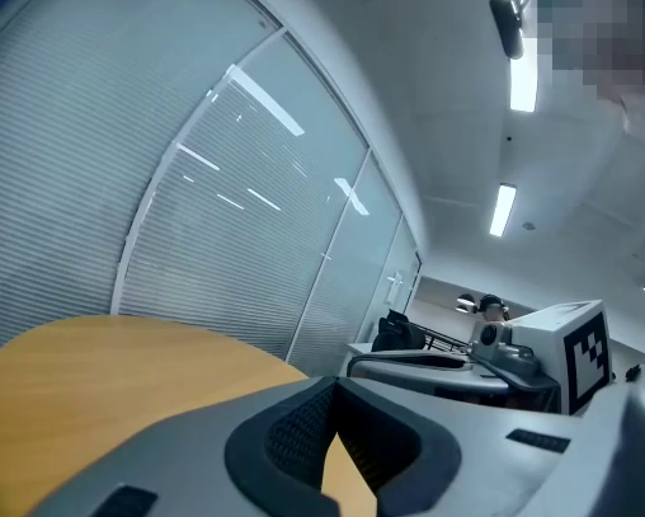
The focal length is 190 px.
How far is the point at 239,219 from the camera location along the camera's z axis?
0.909 m

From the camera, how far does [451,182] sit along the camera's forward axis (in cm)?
258.1

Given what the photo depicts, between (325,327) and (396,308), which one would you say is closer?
(325,327)

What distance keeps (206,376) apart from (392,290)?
2580 mm

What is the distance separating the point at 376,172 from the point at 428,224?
214.1 cm

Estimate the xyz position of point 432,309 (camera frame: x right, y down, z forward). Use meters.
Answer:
(3.146, 1.401, 4.833)

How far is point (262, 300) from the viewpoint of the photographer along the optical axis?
1090mm

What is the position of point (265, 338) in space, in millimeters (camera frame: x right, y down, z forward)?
(-375, 513, 1157)

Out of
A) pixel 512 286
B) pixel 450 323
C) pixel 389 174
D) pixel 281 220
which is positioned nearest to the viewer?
pixel 281 220

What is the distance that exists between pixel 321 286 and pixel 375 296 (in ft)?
3.389

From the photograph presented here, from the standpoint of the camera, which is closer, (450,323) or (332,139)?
(332,139)

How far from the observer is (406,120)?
6.212ft

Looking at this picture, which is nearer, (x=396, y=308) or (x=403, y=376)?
(x=403, y=376)

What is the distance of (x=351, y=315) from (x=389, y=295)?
95.0 centimetres

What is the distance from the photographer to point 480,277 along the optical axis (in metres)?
3.030

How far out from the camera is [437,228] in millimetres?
3559

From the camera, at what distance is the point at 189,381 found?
0.415 meters

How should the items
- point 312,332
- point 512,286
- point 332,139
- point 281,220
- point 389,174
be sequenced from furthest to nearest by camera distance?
point 512,286 → point 389,174 → point 312,332 → point 332,139 → point 281,220

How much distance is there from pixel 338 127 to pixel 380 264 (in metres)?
1.447

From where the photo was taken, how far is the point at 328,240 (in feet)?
4.617

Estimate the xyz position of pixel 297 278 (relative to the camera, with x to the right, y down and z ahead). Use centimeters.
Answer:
(-16.6, 13.4, 126.7)

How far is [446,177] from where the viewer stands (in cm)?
255.5

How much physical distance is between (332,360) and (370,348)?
50.7 cm
